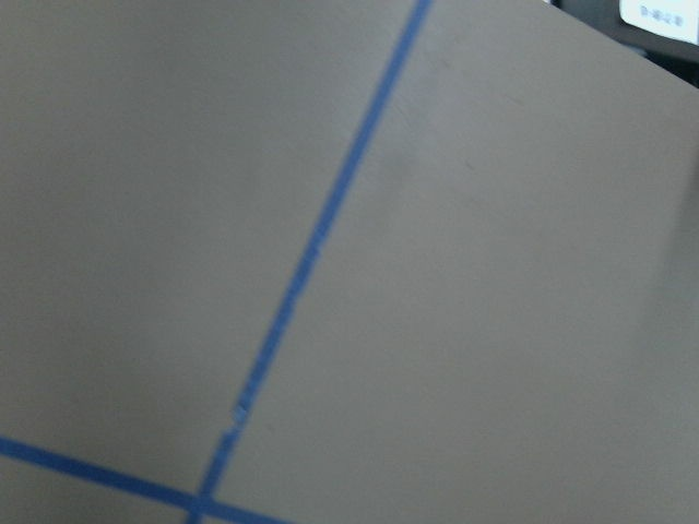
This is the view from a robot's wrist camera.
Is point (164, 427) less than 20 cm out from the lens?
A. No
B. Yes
A. No
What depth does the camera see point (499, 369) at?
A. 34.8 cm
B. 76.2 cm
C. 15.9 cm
A. 34.8 cm
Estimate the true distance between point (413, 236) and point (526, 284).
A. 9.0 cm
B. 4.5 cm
A. 9.0 cm
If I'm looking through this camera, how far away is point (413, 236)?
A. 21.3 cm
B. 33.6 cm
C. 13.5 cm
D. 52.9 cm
B. 33.6 cm
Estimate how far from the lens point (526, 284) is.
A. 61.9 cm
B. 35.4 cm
B. 35.4 cm
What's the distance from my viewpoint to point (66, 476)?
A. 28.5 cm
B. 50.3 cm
A. 28.5 cm
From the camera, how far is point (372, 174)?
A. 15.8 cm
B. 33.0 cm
B. 33.0 cm
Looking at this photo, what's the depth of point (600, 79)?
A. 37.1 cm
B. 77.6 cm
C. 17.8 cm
A. 37.1 cm
